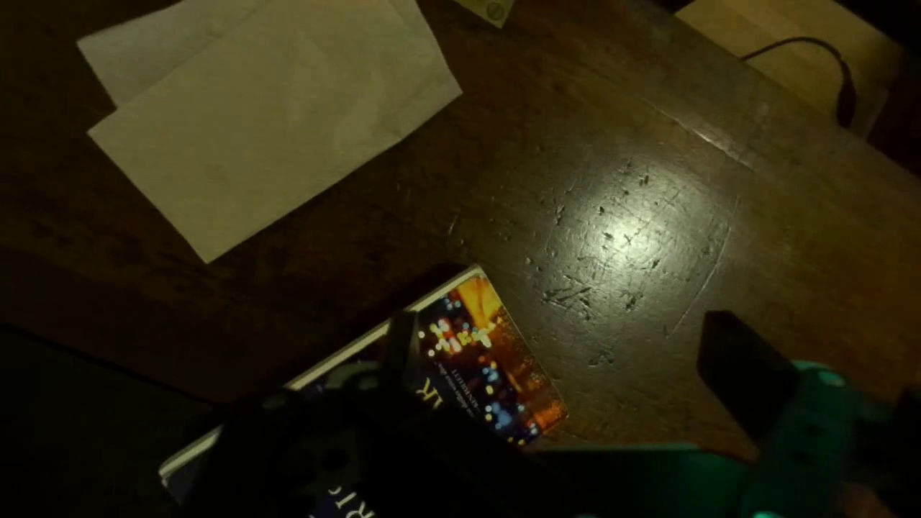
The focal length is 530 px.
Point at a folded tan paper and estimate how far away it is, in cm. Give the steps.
Location: (280, 137)
Edge pixels: (227, 33), (334, 182)
Span in pixels = √((334 − 227)² + (182 − 33)²) = 183 px
True span ≈ 9.3 cm
Distance from the camera = focal length × true span ÷ span in pixels = 530 × 9.3 ÷ 183 = 26.9 cm
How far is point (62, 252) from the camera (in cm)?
27.1
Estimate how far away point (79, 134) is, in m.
0.27
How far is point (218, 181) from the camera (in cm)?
27.8
